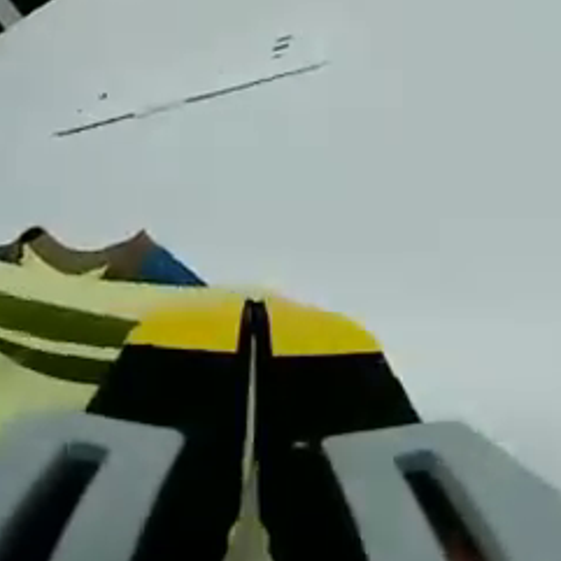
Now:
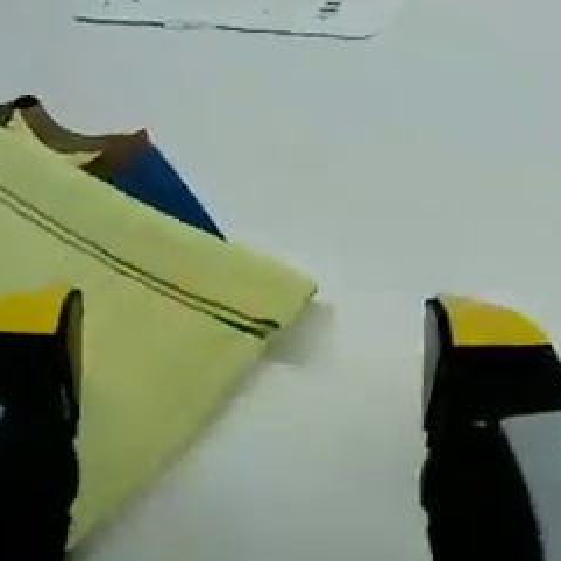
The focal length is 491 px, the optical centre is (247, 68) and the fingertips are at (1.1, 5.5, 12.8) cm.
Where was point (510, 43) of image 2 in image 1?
[457, 21]
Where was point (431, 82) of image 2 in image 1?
[392, 91]
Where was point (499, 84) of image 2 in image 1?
[457, 70]
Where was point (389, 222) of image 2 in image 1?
[379, 252]
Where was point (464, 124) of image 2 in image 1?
[432, 125]
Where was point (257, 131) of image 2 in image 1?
[240, 200]
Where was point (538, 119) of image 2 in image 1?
[504, 94]
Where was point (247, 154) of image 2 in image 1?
[237, 227]
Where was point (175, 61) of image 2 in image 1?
[154, 149]
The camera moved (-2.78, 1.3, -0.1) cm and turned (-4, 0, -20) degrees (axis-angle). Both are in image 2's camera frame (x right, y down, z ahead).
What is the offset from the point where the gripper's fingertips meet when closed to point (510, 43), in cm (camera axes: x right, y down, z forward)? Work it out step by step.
Match in image 1: (457, 21)
Lens distortion: too large to triangulate
Depth by eye: about 26.2 cm
Right of the camera: about 15.7 cm
Down from the camera: about -1.5 cm
From the fingertips = (right, down, depth) - fingertips = (15.7, -1.5, 26.2) - (1.1, 5.5, 12.8) = (14.6, -7.0, 13.4) cm
Is that point where the fingertips would close? no
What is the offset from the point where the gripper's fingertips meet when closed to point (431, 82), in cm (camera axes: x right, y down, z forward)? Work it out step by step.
Match in image 1: (392, 91)
Lens distortion: too large to triangulate
Depth by eye: about 25.2 cm
Right of the camera: about 9.9 cm
Down from the camera: about 0.7 cm
From the fingertips = (right, down, depth) - fingertips = (9.9, 0.7, 25.2) - (1.1, 5.5, 12.8) = (8.8, -4.8, 12.4) cm
Is that point where the fingertips would close? no
